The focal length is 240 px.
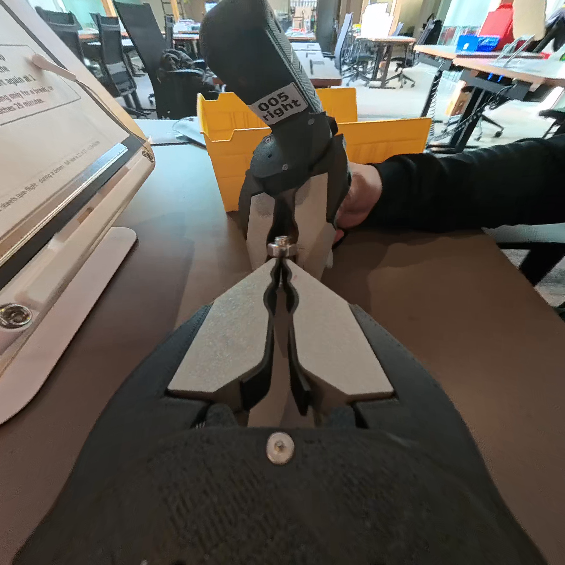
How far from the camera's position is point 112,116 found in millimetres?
240

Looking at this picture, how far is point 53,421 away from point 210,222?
0.792 ft

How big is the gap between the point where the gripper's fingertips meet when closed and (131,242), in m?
0.22

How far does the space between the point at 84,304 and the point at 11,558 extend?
0.16 m

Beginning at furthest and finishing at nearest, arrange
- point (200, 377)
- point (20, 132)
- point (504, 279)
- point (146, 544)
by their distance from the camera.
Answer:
point (504, 279), point (20, 132), point (200, 377), point (146, 544)

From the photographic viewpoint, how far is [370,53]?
15.882 feet

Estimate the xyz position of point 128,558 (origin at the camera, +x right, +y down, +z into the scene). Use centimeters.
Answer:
(-2.4, 4.3, 3.7)

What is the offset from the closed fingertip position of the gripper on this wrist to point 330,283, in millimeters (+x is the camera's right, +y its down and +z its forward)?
(49, 16, 91)

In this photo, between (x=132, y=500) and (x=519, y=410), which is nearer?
(x=132, y=500)

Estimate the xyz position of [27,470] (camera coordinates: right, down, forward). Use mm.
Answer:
(-151, 111, 140)

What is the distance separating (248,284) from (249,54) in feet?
0.45

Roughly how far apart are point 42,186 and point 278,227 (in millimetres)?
155

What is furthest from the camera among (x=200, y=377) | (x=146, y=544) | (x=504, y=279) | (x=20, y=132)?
(x=504, y=279)

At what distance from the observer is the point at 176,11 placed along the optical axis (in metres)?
4.87

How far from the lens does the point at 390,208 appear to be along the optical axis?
0.28 meters

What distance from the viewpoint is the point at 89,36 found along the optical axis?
247.7 centimetres

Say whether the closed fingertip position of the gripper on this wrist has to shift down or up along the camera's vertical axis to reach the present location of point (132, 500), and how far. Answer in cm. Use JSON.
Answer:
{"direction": "down", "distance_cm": 5.4}

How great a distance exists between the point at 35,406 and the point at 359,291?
0.879 ft

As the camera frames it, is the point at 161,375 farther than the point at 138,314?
No

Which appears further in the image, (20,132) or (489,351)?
(489,351)

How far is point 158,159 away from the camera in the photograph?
462mm

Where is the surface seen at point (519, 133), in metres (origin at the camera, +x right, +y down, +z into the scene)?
(3.003, -1.882, 3.000)

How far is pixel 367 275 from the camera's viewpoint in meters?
0.25

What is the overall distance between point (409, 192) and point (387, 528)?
0.994 ft

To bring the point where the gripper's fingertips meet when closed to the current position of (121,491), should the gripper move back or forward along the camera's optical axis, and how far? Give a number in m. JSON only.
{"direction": "back", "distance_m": 0.109}

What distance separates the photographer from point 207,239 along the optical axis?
29.3cm

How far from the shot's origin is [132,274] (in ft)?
0.82
